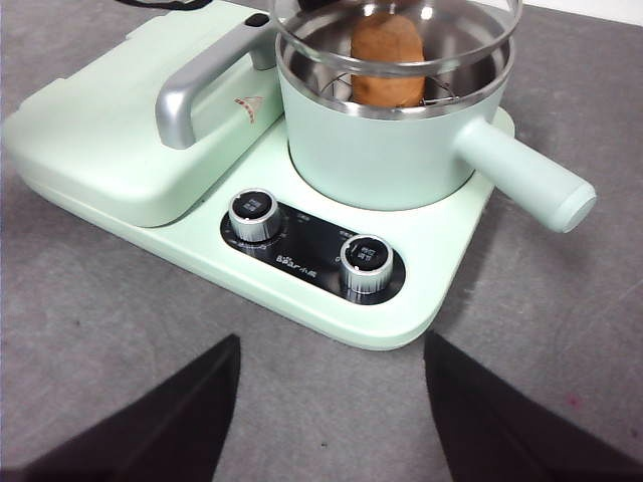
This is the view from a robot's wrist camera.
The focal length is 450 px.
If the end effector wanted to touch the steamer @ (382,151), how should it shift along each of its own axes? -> 3.2 centimeters right; 2.1 centimeters up; 18.0 centimeters forward
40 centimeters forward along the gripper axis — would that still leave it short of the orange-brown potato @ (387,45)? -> no
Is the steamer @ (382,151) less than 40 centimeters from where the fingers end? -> yes
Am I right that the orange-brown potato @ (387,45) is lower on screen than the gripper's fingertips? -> no
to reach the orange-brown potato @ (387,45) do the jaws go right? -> yes
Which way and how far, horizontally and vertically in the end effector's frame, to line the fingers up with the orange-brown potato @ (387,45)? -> 3.9 centimeters right; 8.3 centimeters up
